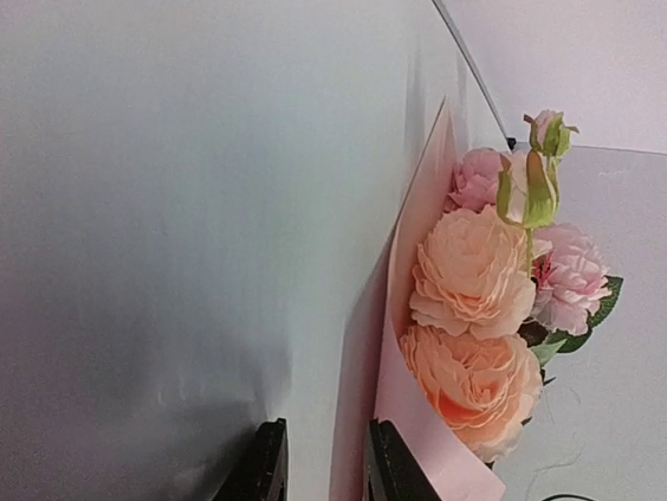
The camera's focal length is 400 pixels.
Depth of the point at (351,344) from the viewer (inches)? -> 5.3 inches, roughly.
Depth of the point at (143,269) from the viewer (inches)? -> 2.5 inches, roughly.
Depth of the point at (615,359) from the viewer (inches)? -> 24.0 inches, roughly.
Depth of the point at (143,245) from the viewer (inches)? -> 2.4 inches, roughly.
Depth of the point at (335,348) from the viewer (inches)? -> 4.9 inches, roughly.
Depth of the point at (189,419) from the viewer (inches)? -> 2.9 inches, roughly.
